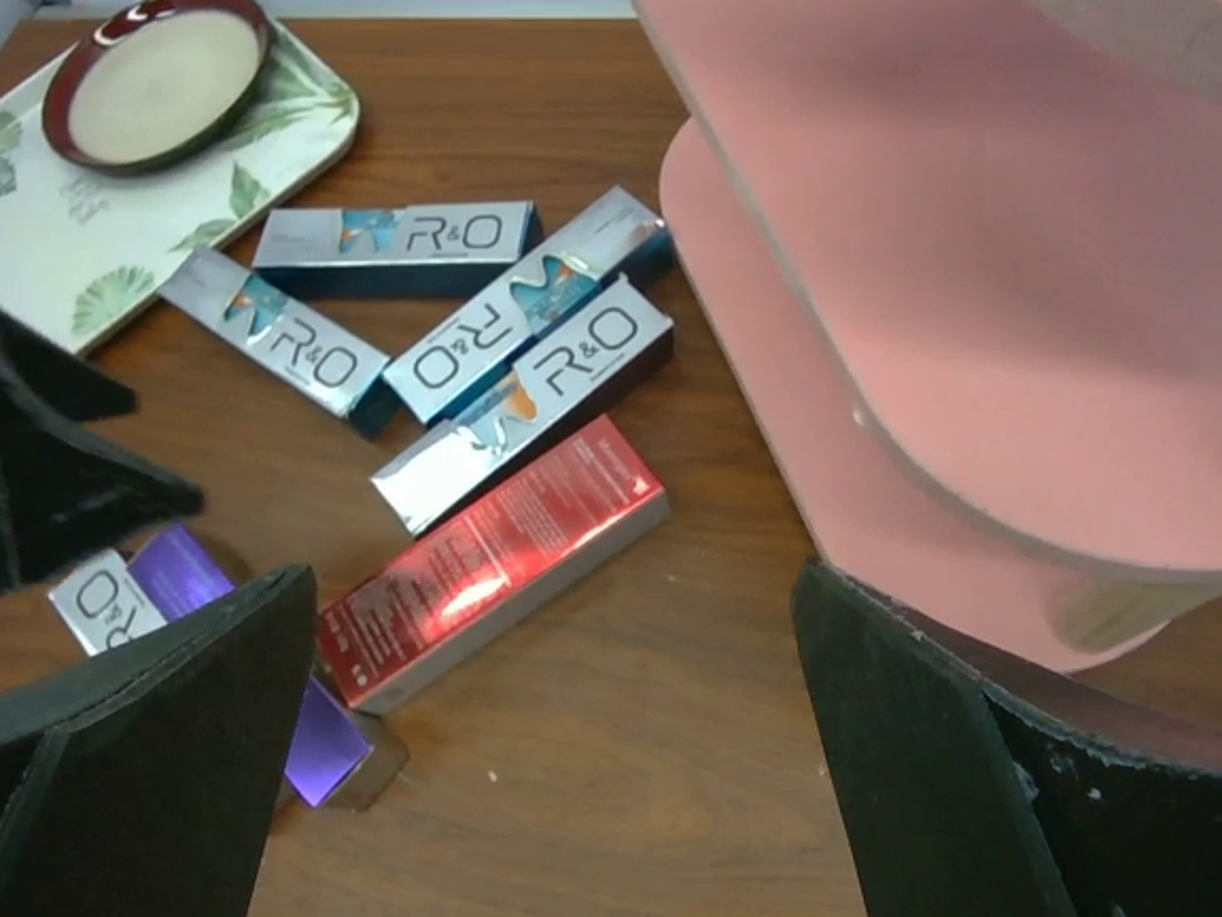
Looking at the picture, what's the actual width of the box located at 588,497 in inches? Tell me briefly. That'd be about 2.5 inches.
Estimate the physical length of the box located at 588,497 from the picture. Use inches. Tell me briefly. My estimate is 7.6 inches.
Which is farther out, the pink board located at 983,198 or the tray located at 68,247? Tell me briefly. The tray is further.
